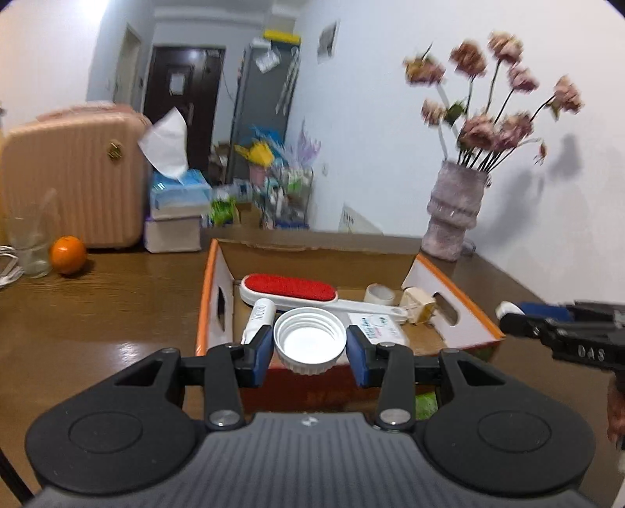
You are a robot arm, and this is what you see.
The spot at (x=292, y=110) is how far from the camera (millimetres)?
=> 2617
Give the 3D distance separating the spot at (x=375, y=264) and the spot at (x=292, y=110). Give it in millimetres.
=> 2648
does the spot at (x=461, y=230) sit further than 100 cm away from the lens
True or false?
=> False
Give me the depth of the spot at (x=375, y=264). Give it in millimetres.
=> 455
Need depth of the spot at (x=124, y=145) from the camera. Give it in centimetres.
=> 35.2
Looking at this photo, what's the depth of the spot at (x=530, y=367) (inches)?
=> 13.2
